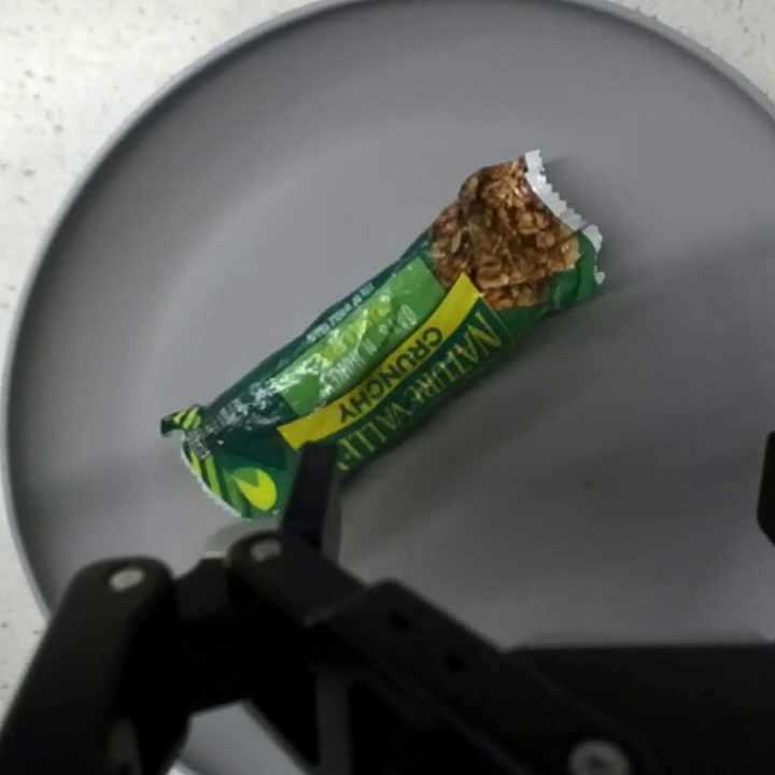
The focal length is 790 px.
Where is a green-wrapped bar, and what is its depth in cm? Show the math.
Pixel: (384, 355)
Edges: (201, 484), (571, 205)
Apparent size = √((571 - 201)² + (484 - 205)²) = 463 px
True size ≈ 13.0 cm
Distance from the camera = focal length · true size / apparent size = 790 · 13.0 / 463 = 22.2 cm
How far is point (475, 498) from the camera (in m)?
0.250
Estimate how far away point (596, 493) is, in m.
0.254
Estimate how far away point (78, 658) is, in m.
0.090
